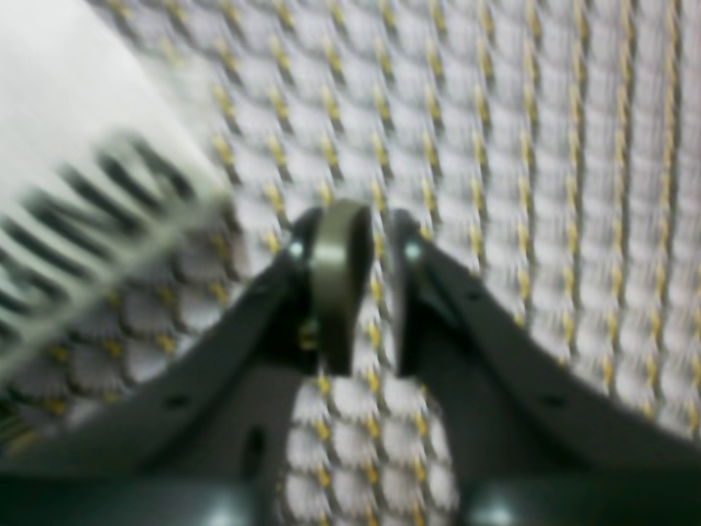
At what distance from the camera does the point at x=196, y=325 appear? Reply in plain English. The camera's distance to the point at x=196, y=325 comes out to 21.2 cm.
Say whether the point at x=312, y=425 is located less than 10 cm from the camera that shot this. Yes or no? No.
the depth at the point at x=198, y=97? Reply in plain English. The point at x=198, y=97 appears at a camera distance of 20.8 cm.
